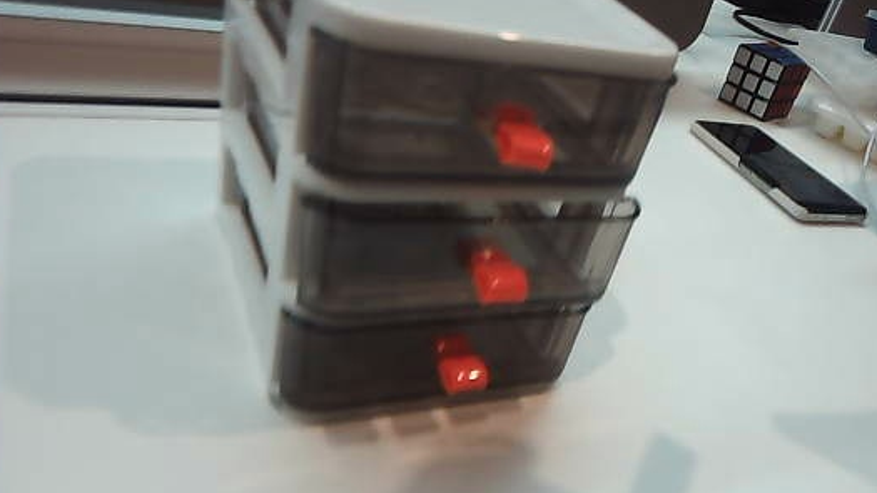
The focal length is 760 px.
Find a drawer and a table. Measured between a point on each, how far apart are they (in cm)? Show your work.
Drawer: pixel (428, 179), depth ≈ 25.2 cm
Table: pixel (777, 462), depth ≈ 35.6 cm
Gap in the image plane ≈ 18.9 cm
Depth gap = 35.6 − 25.2 = 10.4 cm
Distance = √(gap in the image plane² + depth gap²) = √(18.9² + 10.4²) = 21.6 cm
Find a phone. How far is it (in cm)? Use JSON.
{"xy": [777, 172], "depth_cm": 64.8}
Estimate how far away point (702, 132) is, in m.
0.70
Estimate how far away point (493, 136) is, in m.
0.26
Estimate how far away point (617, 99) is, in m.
0.27
